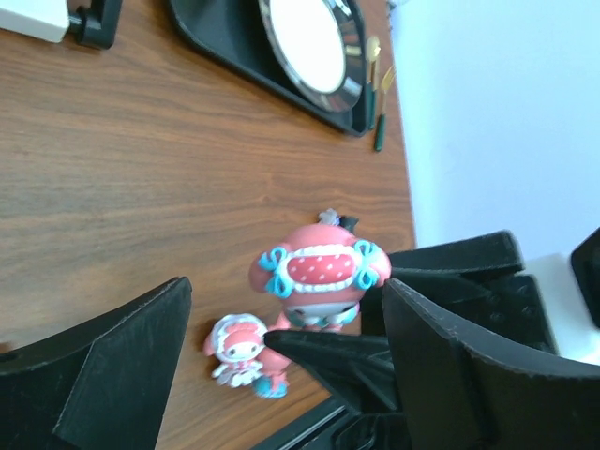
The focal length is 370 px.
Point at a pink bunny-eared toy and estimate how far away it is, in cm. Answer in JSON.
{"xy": [234, 341], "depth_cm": 32.0}
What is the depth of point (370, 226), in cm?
59.3
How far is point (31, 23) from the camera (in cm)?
23.8
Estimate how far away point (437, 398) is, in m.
0.091
